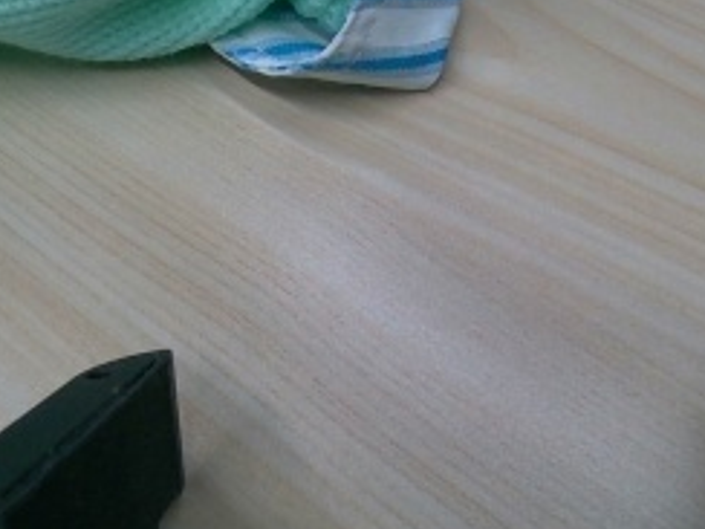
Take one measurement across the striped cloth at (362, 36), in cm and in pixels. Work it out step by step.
True size ≈ 4.9 cm
Edges: (226, 36), (449, 36)
Size in the image = 449 − 226 = 223 px
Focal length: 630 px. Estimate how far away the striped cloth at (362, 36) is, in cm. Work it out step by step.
Distance = focal length × true size ÷ size in the image = 630 × 4.9 ÷ 223 = 13.8 cm
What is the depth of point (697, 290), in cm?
11.4
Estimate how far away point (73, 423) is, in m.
0.06
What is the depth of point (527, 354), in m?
0.11
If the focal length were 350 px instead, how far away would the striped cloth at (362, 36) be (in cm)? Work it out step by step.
Distance = focal length × true size ÷ size in the image = 350 × 4.9 ÷ 223 = 7.7 cm
